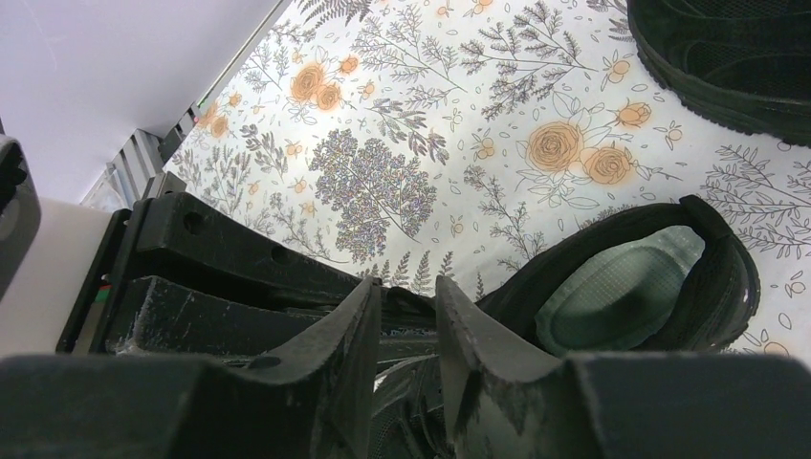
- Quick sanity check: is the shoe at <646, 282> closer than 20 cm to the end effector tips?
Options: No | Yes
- Yes
